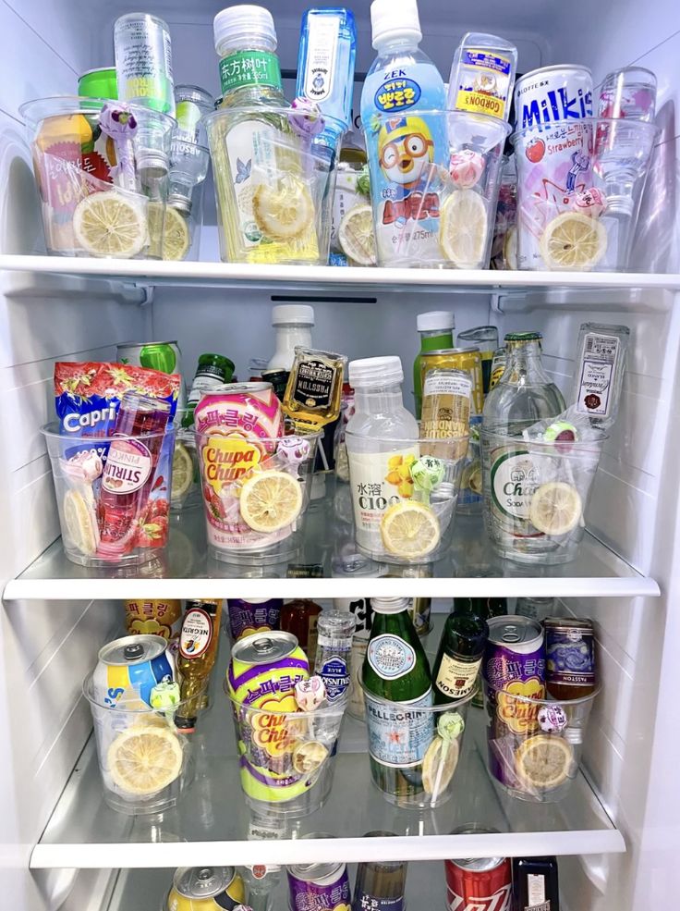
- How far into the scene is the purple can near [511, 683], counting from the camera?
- 68.6 centimetres
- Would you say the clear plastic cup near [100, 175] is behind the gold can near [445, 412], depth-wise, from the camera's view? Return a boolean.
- False
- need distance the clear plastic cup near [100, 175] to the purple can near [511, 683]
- 45.1 centimetres
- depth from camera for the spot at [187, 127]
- 66.5 centimetres
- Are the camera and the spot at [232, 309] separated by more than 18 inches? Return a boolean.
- True
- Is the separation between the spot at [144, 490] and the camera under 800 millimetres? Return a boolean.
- True
